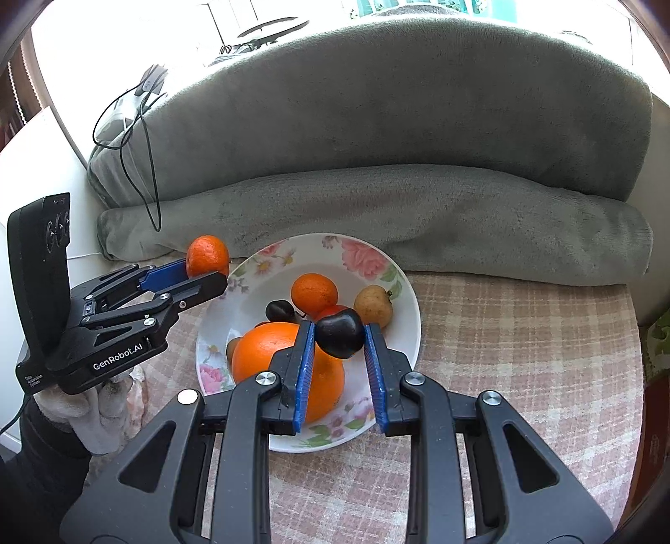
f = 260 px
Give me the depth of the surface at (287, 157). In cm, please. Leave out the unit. 22.6
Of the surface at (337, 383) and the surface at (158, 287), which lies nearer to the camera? surface at (337, 383)
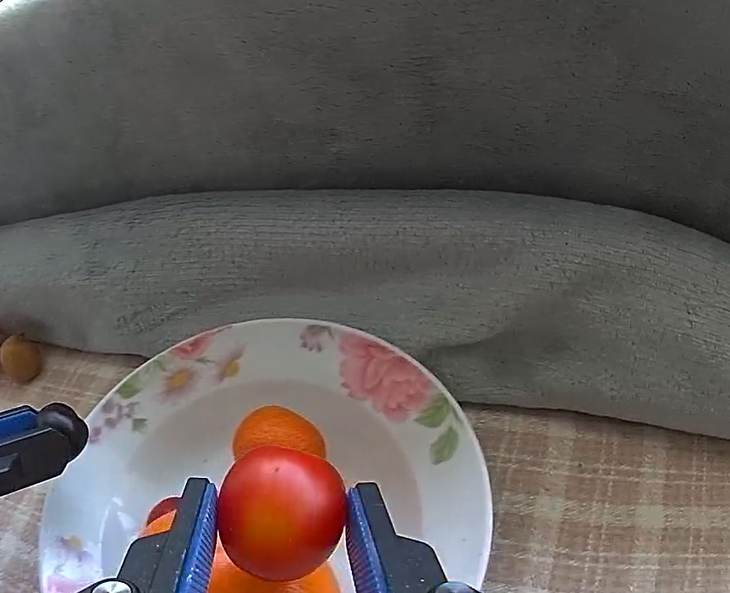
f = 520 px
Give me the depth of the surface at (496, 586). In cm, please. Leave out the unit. 17.3
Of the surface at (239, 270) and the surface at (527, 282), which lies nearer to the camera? surface at (527, 282)
